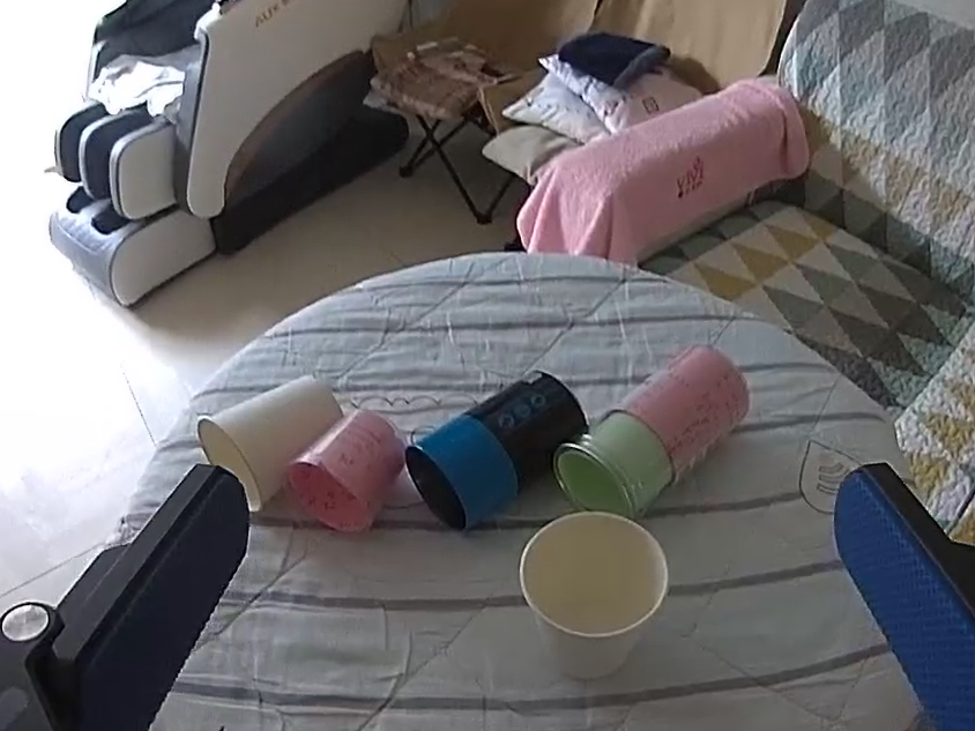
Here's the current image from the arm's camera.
- Tell me the distance between the pink cup at pixel (343, 476) and the pink towel at pixel (625, 195).
- 80.2cm
- Do you know how wide the pink cup at pixel (343, 476) is?
- 5.6cm
- What's the camera's distance to the white paper cup at pixel (594, 575)?
- 34.7cm
